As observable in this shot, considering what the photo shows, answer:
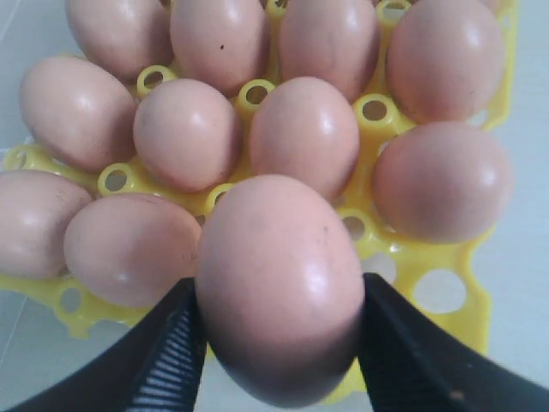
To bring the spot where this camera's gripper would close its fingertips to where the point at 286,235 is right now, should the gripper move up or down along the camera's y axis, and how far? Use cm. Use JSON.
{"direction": "up", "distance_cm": 2.4}

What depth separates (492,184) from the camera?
0.129 meters

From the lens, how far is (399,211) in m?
0.140

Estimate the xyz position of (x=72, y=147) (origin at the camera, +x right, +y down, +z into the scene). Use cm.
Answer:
(-7.9, -1.6, 16.7)

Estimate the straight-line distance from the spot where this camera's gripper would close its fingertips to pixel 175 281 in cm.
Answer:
4.3

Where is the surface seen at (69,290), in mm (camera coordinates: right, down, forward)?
(-79, 39, 166)

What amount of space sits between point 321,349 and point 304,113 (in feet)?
0.253

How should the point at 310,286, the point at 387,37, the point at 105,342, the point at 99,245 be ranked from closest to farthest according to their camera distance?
the point at 310,286 < the point at 99,245 < the point at 387,37 < the point at 105,342

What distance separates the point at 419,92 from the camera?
154mm

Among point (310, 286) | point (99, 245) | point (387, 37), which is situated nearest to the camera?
point (310, 286)

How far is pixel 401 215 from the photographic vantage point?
14.1 centimetres

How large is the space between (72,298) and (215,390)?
0.229ft

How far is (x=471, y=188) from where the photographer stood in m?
0.128

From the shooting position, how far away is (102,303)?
0.162 m

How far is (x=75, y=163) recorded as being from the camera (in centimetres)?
17.3

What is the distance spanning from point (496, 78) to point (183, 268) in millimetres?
130

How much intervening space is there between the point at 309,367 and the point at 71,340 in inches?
5.90

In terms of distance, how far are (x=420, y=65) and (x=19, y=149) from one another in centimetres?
16.4

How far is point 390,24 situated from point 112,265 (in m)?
0.137

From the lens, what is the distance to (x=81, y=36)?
180 mm

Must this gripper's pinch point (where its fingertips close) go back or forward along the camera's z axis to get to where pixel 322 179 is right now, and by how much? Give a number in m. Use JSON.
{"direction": "forward", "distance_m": 0.024}

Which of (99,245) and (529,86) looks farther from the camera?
(529,86)

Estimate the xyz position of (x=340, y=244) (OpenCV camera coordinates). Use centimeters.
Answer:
(1.6, 1.3, 9.7)

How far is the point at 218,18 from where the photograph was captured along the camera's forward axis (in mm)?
161

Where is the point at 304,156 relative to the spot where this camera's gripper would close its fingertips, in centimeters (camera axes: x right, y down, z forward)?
(0.9, -4.5, 2.0)

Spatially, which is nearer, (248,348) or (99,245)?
(248,348)

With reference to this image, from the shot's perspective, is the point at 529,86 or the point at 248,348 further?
the point at 529,86
